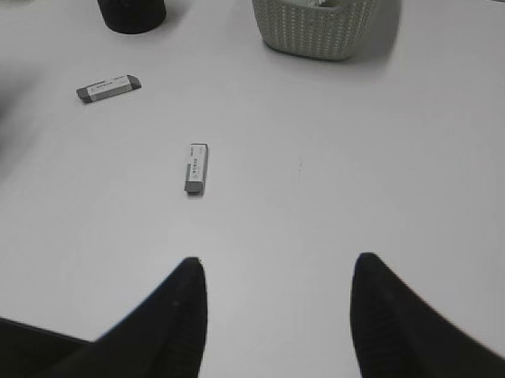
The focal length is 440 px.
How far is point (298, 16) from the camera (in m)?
0.47
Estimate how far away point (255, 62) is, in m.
0.52
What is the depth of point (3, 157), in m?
0.42
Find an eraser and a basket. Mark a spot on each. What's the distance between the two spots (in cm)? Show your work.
Eraser: at (98, 91), depth ≈ 46.6 cm
Basket: at (329, 33), depth ≈ 48.0 cm
Gap across the image ≈ 25.2 cm
Depth gap = 48.0 - 46.6 = 1.4 cm
Distance = sqrt(gap across the image^2 + depth gap^2) = sqrt(25.2^2 + 1.4^2) = 25.2 cm
